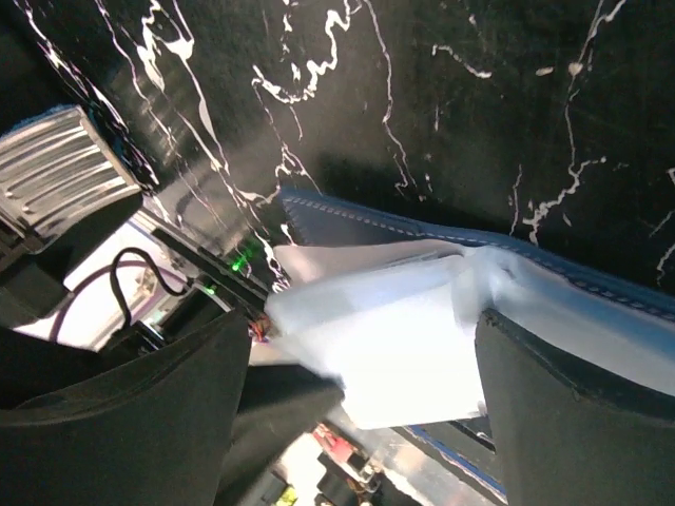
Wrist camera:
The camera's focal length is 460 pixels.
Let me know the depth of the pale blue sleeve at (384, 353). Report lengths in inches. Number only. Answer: 6.0
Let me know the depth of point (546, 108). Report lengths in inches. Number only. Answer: 3.3
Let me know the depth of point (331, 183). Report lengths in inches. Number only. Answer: 6.2
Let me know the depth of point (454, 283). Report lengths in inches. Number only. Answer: 5.1
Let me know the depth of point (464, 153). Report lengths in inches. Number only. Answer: 4.2
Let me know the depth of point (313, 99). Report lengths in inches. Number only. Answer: 5.1
